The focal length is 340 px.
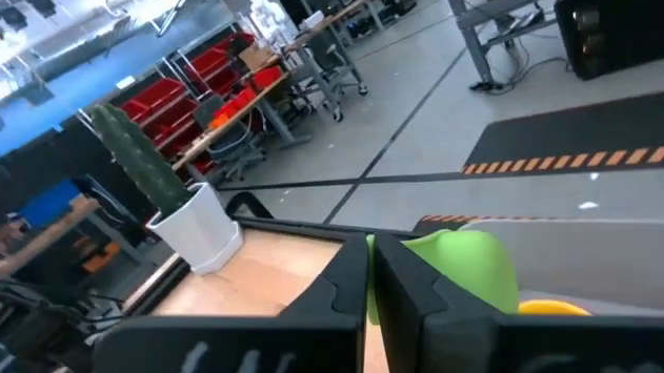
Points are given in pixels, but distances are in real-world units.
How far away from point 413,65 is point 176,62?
2887 mm

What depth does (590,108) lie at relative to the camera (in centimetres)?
164.7

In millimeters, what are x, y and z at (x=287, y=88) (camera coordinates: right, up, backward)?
(-520, 1149, -4000)

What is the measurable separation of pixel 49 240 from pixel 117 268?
1234mm

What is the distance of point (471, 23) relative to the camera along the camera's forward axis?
2.227 metres

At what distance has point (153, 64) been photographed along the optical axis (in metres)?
4.257

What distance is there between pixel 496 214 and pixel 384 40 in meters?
4.445

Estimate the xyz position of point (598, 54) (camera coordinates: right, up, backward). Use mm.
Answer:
(1394, 694, -1768)

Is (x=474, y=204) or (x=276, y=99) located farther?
(x=276, y=99)

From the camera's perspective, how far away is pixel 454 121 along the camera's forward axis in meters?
2.305

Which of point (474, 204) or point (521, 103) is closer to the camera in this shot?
point (474, 204)

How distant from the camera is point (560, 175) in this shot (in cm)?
142.9

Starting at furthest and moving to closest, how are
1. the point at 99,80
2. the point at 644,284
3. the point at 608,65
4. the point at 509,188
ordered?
the point at 99,80
the point at 608,65
the point at 509,188
the point at 644,284

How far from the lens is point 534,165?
1.566 metres

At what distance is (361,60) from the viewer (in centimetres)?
534.0

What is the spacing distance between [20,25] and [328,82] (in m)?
3.399

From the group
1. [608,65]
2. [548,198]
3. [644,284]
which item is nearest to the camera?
[644,284]

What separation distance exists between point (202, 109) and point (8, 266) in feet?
7.087

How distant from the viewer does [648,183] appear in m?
1.180

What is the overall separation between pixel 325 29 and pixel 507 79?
83.04 inches

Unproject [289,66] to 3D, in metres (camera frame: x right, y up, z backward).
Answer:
(-0.461, 1.310, -3.717)

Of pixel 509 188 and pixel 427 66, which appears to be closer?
pixel 509 188

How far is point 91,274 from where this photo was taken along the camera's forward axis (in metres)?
3.238
